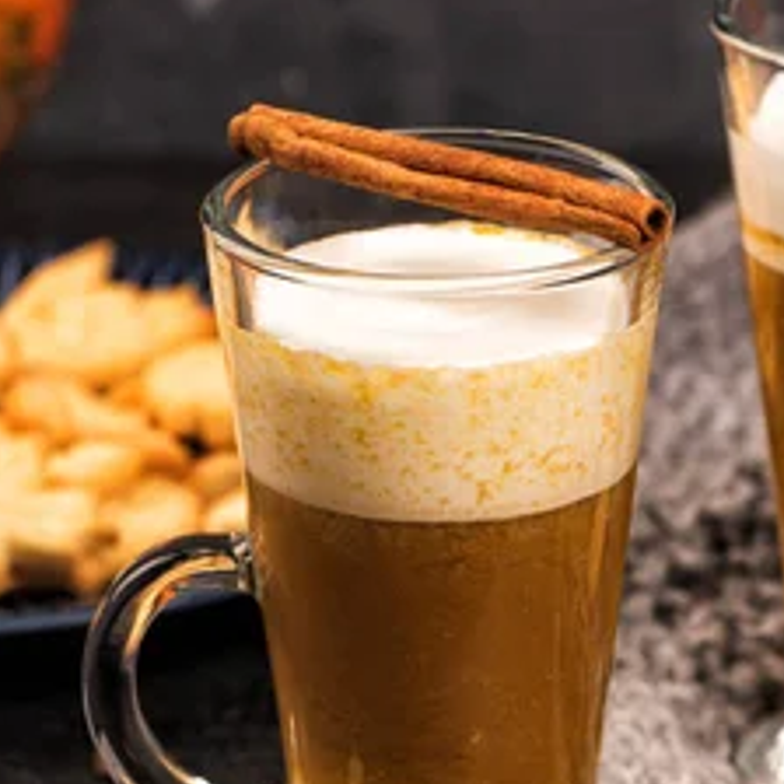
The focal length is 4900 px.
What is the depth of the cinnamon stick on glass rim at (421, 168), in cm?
76.3
